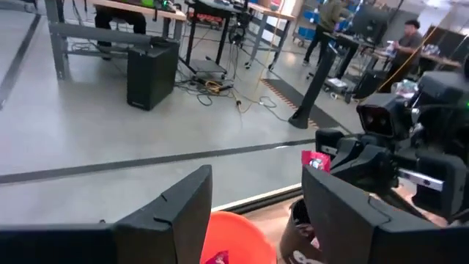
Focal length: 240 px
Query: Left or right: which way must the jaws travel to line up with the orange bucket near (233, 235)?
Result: Left.
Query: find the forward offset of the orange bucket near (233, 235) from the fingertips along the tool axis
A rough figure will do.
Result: 10 in.
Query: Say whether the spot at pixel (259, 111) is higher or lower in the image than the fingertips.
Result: Higher.
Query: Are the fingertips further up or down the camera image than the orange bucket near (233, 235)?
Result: Up.
